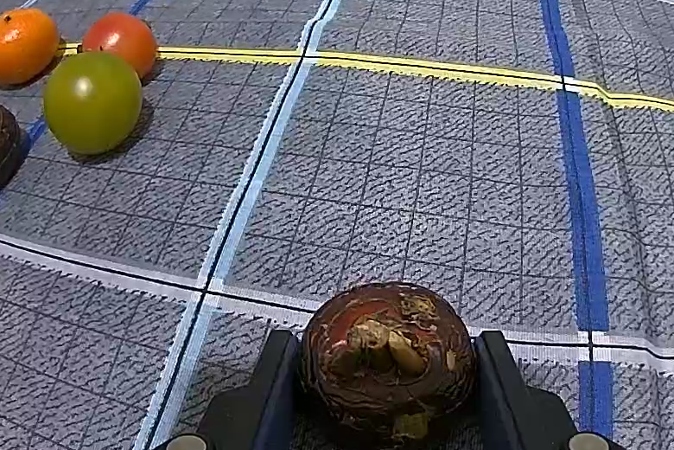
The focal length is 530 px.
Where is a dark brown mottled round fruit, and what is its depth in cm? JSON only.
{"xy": [389, 375], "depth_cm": 10.0}
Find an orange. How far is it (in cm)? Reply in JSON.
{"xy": [24, 39], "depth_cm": 18.9}
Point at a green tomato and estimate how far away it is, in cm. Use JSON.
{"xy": [92, 101], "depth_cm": 15.2}
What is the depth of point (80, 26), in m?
0.234
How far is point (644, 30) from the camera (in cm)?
22.4
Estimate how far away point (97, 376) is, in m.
0.121
